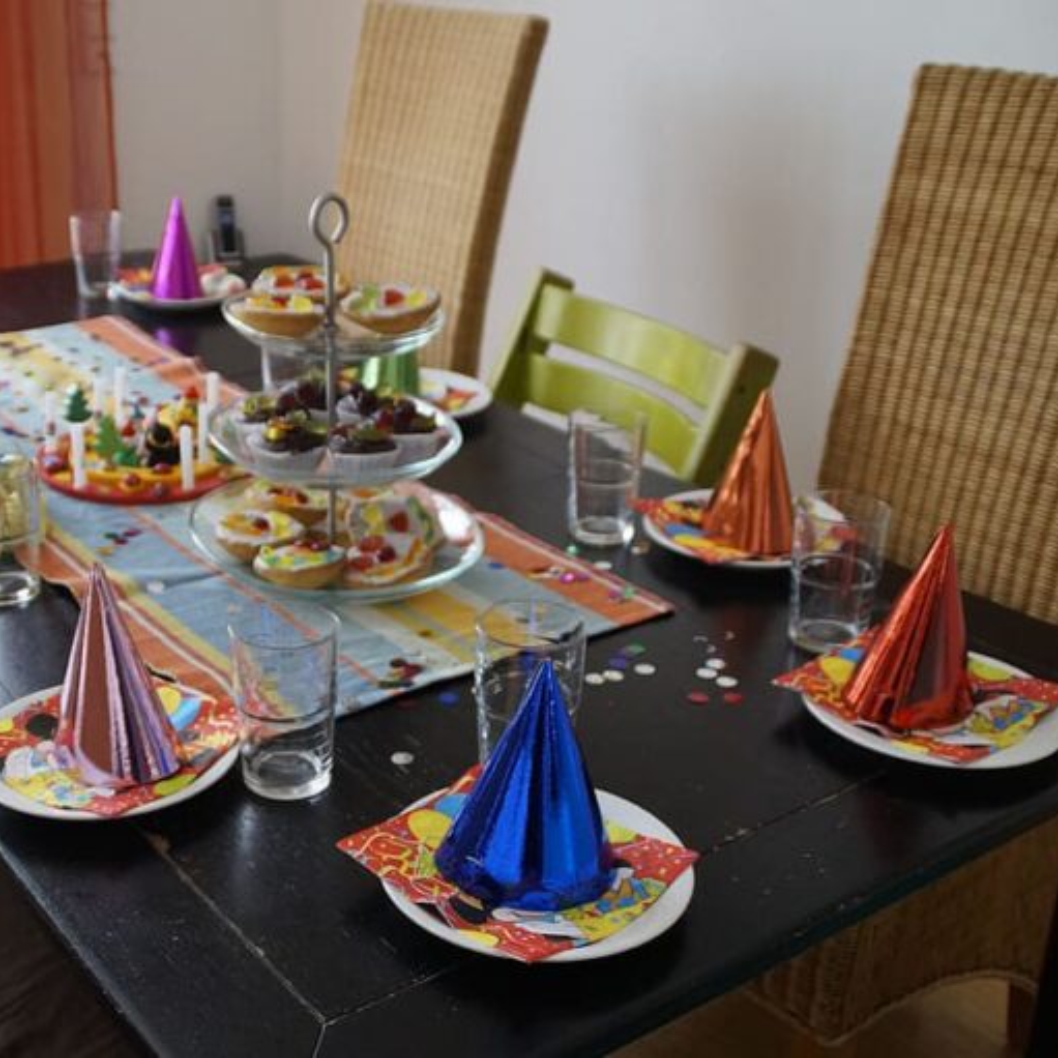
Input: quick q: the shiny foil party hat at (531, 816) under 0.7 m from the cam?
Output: nope
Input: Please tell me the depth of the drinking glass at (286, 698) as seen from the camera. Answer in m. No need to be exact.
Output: about 1.63 m
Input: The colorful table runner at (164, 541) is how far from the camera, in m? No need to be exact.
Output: about 2.04 m
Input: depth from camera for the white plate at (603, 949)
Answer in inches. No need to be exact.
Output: about 58 in
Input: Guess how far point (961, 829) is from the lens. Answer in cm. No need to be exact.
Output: about 159 cm
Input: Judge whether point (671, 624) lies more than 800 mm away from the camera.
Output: yep
